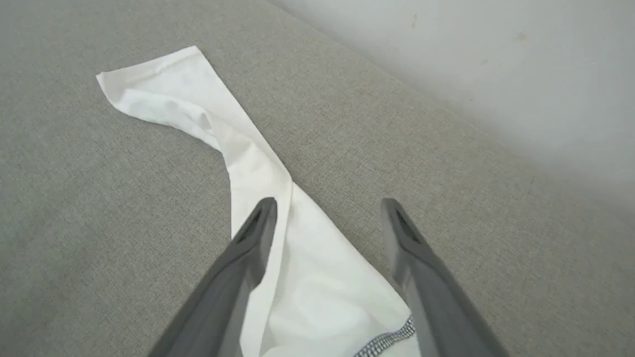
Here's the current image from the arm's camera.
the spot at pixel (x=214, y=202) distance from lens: 229 millimeters
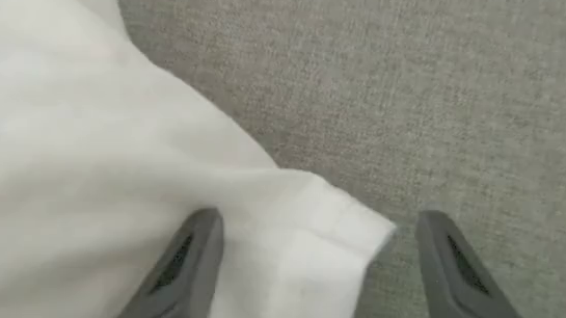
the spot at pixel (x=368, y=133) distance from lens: 130 millimeters
